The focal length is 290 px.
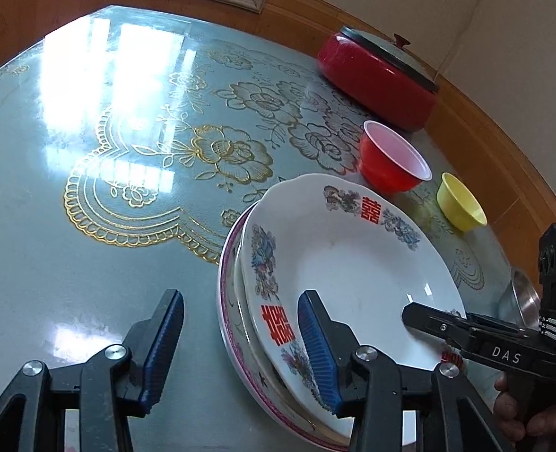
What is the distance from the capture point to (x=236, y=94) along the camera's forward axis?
385 millimetres

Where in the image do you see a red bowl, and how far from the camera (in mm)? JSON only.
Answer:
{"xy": [393, 164], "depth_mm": 326}

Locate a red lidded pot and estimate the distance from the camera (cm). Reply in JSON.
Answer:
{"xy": [377, 79], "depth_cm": 54.9}

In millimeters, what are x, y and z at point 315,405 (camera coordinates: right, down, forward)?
(19, 78, 109)

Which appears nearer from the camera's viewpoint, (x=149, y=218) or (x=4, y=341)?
(x=4, y=341)

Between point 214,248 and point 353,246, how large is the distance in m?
0.110

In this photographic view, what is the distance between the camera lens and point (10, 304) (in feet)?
0.371

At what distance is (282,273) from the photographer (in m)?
0.172

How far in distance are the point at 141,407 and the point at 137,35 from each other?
0.599m

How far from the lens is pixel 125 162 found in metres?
0.221

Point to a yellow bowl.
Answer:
(460,202)

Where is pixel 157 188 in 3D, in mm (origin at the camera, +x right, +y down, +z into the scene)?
(-98, -31, 220)

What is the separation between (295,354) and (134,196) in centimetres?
16.5

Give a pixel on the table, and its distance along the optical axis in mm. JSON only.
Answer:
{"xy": [53, 197], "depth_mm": 169}

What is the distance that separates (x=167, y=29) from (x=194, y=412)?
2.207 feet

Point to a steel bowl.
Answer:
(521, 301)

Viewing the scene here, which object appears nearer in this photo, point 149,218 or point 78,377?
point 78,377

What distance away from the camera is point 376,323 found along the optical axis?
198mm

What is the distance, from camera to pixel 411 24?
1189mm

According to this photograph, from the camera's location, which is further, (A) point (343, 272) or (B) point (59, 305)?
(A) point (343, 272)

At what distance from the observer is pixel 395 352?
0.611ft

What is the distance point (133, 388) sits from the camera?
0.063 metres
